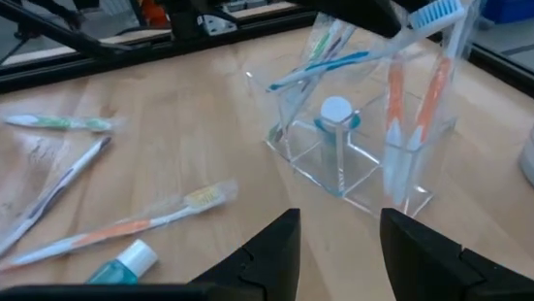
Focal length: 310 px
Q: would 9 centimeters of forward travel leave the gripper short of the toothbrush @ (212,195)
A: Yep
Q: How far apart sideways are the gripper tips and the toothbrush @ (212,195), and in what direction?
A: Left: 9.4 centimeters
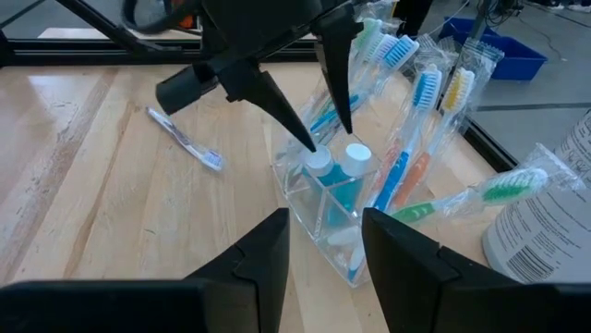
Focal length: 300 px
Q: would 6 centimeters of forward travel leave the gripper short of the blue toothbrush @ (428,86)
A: Yep
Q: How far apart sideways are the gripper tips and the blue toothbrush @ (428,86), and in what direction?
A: Right: 8.8 centimeters
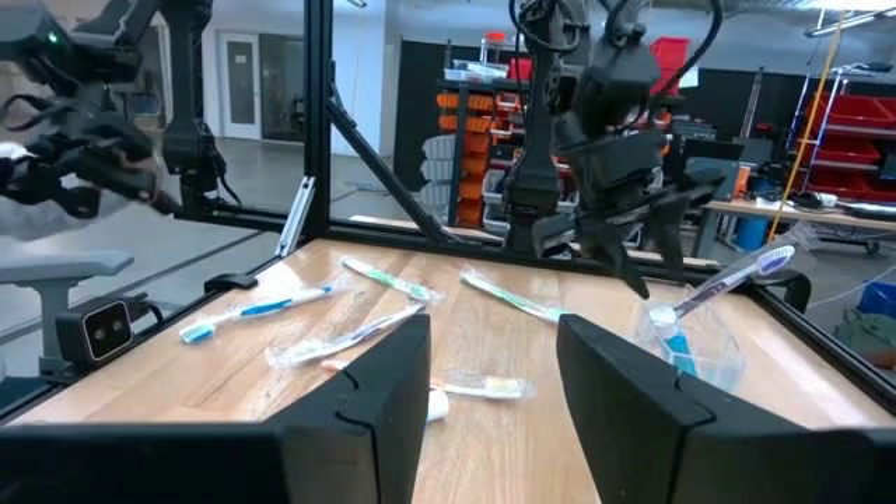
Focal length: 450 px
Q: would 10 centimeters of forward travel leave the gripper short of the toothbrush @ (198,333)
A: Yep
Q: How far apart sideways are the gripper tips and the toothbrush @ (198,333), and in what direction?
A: Left: 26.0 centimeters
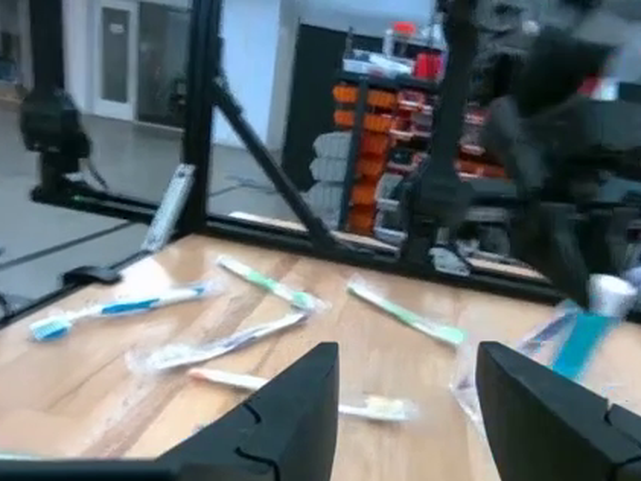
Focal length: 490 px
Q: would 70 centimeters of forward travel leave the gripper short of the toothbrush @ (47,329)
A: Nope
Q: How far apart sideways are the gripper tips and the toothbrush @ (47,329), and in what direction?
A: Left: 28.6 centimeters
